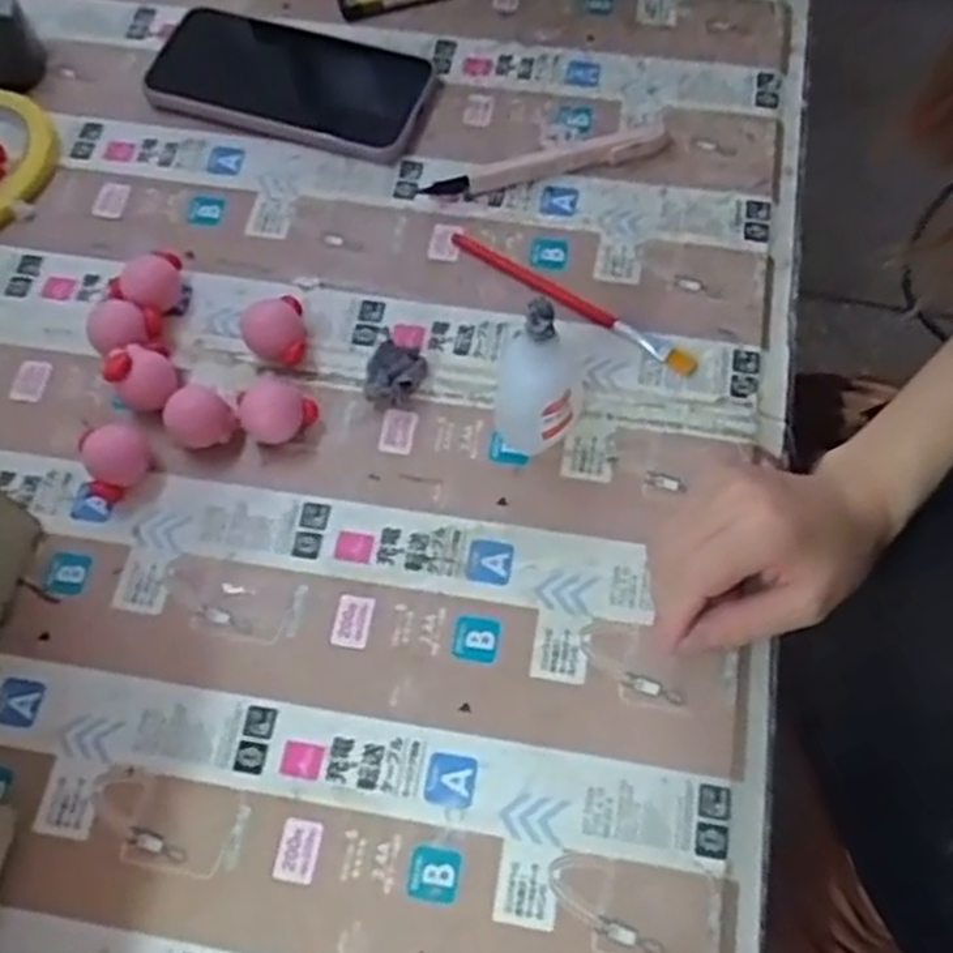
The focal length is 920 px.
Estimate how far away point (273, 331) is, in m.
0.441
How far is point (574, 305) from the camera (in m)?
0.464
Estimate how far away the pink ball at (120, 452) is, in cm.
42.7
